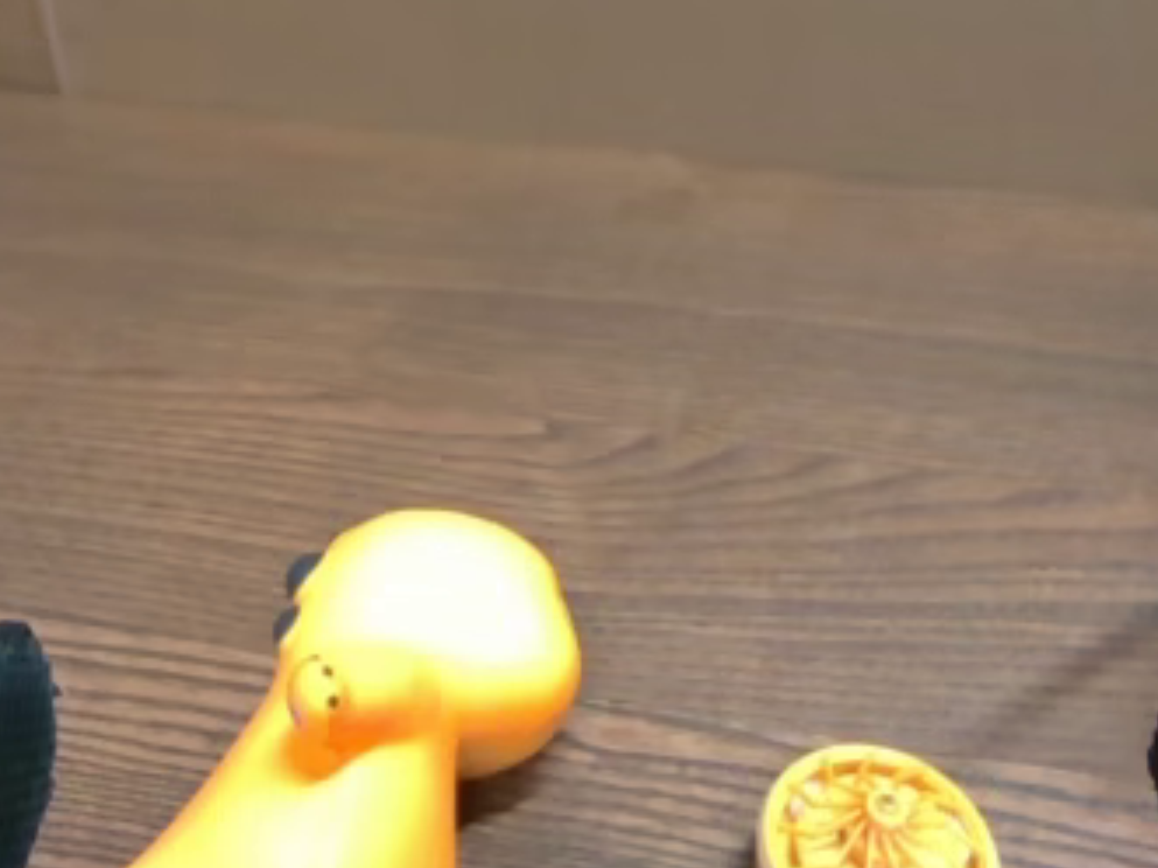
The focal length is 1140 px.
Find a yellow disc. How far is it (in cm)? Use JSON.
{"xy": [869, 824], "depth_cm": 25.0}
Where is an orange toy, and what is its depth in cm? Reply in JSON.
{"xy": [425, 656], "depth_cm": 23.9}
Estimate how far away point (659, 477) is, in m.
0.387
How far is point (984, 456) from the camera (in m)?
0.404
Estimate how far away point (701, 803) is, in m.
0.278
